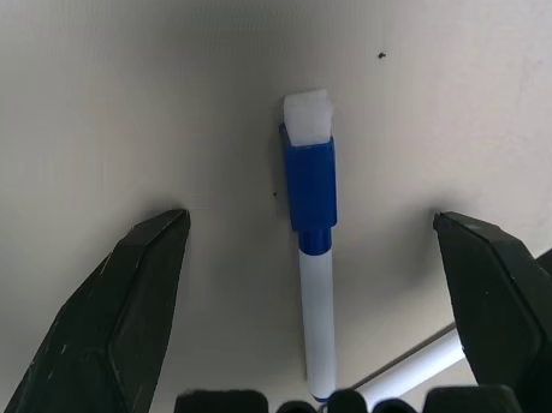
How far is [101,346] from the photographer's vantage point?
0.076m

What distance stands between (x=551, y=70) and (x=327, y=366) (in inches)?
4.11

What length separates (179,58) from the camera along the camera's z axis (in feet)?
0.311

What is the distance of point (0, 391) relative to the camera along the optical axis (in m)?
0.151

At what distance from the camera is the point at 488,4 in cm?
9.5

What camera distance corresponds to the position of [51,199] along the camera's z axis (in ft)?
0.364

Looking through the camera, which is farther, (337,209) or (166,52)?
(337,209)

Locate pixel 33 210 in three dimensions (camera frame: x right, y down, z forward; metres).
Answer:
(-0.058, 0.001, 0.112)

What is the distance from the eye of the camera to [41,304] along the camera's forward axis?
0.130m

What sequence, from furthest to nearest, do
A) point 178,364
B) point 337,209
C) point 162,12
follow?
point 178,364 > point 337,209 > point 162,12

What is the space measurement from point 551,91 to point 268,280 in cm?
8.4

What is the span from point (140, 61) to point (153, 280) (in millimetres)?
44

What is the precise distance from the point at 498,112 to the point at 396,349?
86mm

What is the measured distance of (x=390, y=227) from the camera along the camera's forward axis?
12.8 centimetres

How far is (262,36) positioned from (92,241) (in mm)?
67

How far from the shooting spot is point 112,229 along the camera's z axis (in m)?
0.118

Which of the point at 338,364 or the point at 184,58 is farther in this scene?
the point at 338,364

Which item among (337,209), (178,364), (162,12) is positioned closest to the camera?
(162,12)

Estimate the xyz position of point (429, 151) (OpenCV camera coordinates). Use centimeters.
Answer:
(3.7, -1.3, 11.5)

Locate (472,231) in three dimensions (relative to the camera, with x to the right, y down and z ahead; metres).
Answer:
(0.044, 0.006, 0.108)

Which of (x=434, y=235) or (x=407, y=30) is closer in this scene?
(x=407, y=30)

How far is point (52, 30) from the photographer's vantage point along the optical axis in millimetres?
89
